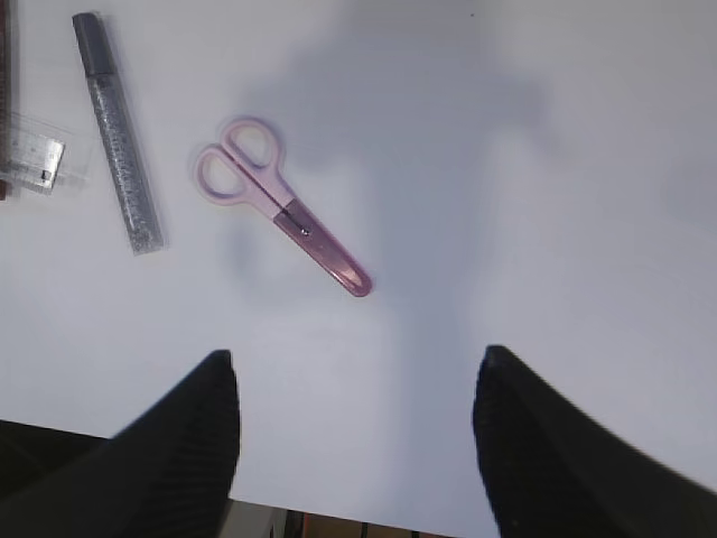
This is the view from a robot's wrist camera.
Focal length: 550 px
<question>What's the forward offset of the scissors near (264, 191) from the fingertips along the tool axis?
A: 0.197 meters
B: 0.080 meters
C: 0.126 meters
D: 0.309 meters</question>
<answer>A: 0.197 meters</answer>
<question>From the jaws, how far left or right is the scissors near (264, 191)?
A: right: 0.047 meters
B: left: 0.047 meters</question>
<answer>B: left: 0.047 meters</answer>
